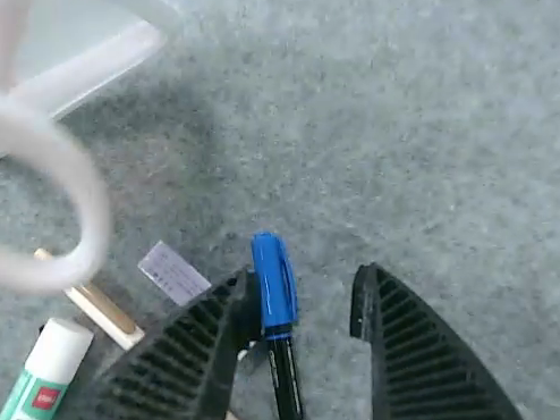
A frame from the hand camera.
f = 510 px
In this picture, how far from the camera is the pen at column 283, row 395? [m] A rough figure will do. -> about 0.22 metres
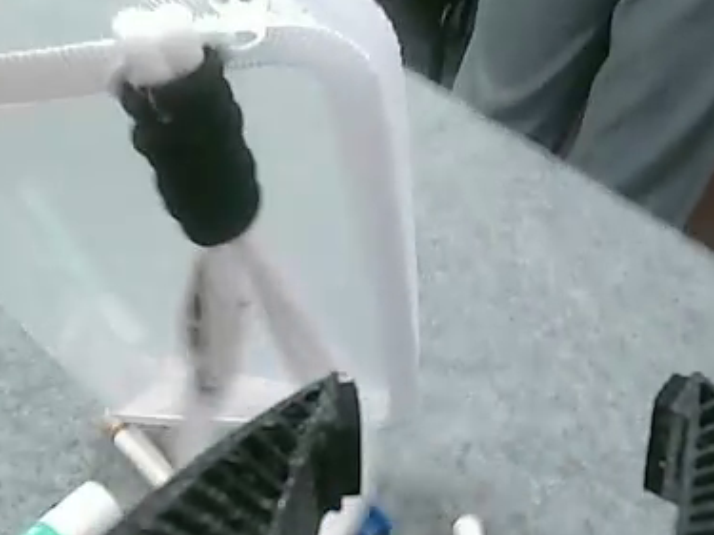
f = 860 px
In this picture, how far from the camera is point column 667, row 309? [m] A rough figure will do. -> about 0.48 metres
